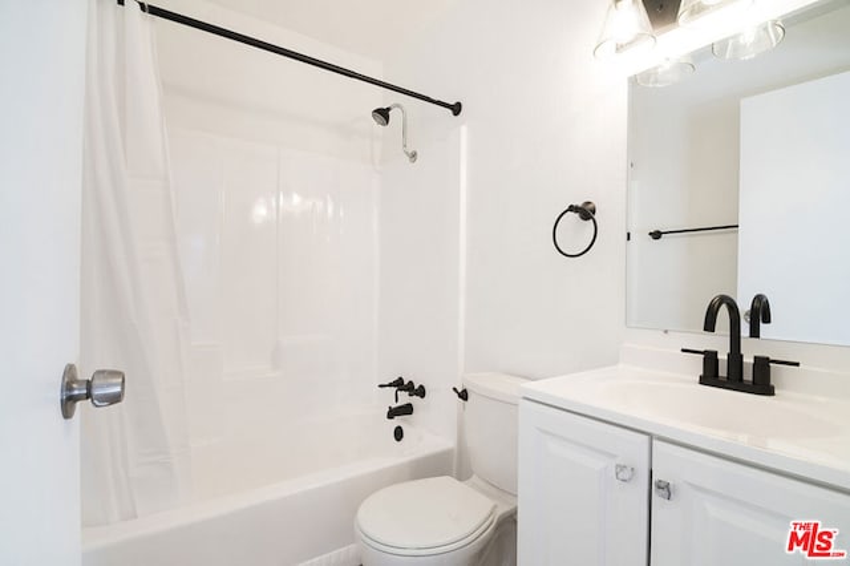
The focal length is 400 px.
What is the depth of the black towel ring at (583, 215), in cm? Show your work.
Opposite edges: (575, 203), (575, 258)
Actual span ≈ 19.1 cm
Span in pixels = 258 - 203 = 55 px
Depth = focal length * actual span / span in pixels = 400 * 19.1 / 55 = 138.9 cm
